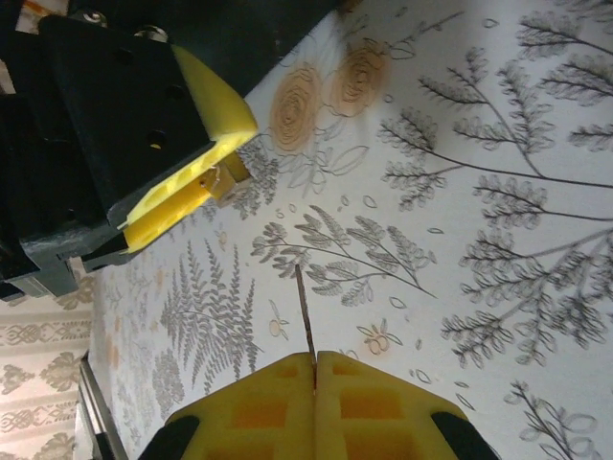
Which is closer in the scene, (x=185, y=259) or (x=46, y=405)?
(x=185, y=259)

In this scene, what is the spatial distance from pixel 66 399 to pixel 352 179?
28.83 inches

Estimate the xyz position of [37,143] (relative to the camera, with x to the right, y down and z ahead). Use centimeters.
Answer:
(-7.3, -2.3, 9.9)

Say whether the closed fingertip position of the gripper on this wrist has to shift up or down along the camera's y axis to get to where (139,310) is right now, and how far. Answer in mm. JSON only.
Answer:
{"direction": "down", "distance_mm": 44}

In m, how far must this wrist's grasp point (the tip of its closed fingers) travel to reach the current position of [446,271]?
0.049

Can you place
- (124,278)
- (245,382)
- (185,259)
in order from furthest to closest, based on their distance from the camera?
(124,278), (185,259), (245,382)

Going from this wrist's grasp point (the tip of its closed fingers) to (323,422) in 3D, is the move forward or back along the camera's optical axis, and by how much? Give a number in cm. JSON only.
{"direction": "back", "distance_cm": 3.3}

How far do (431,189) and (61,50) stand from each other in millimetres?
113

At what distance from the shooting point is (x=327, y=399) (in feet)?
0.222

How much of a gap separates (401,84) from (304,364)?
97mm

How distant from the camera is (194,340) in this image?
10.03 inches

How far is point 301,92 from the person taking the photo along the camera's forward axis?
6.84 inches

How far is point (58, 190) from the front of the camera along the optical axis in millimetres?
98

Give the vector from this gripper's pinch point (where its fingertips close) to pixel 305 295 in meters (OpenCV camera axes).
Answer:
(-0.003, -0.007, 0.067)

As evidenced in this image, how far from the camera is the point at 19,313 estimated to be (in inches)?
23.31

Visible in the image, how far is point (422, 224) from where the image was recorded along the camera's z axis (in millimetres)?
118

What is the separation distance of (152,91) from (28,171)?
0.129 ft

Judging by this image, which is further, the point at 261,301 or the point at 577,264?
the point at 261,301

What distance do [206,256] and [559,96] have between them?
8.28 inches

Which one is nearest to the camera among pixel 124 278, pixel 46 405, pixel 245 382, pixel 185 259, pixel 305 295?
pixel 245 382

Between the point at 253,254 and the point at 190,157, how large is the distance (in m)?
0.095

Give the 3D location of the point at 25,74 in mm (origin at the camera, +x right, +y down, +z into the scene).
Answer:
(-77, -42, 100)

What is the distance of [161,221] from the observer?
0.149 metres

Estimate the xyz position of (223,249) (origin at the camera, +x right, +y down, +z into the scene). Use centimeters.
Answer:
(-5.2, 1.2, 22.8)

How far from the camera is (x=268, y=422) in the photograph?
0.233 feet

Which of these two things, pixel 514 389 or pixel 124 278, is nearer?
pixel 514 389

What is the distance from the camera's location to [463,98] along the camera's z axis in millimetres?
109
